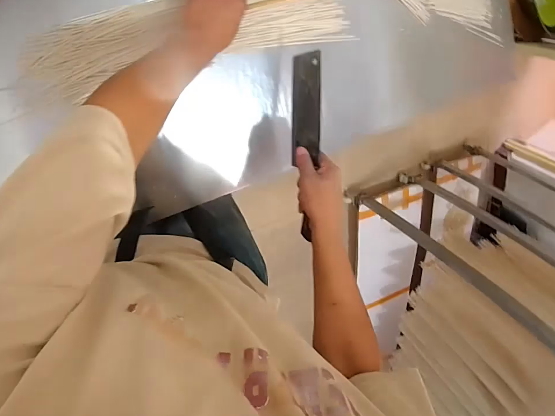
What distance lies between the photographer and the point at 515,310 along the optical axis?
38.27 inches

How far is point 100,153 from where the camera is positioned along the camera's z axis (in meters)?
0.256

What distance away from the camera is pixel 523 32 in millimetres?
1225

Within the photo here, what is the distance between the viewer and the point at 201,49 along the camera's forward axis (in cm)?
41.9

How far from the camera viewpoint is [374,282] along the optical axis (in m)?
1.886

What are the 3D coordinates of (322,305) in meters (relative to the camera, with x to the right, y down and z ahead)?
(0.065, 0.135, 0.488)

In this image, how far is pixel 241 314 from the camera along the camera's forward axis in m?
0.370

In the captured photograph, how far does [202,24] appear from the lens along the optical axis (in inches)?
16.39

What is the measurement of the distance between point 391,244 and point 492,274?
2.066ft

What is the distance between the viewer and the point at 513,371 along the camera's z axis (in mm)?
981

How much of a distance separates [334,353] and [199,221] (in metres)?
0.393

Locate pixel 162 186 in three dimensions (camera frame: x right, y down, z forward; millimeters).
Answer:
(-205, -38, 616)

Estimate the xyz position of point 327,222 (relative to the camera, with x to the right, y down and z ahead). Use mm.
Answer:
(71, 21, 505)

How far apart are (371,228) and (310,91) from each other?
1.276 metres

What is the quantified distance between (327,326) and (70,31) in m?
0.587

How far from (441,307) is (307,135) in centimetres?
123.4

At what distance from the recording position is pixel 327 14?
0.586 metres
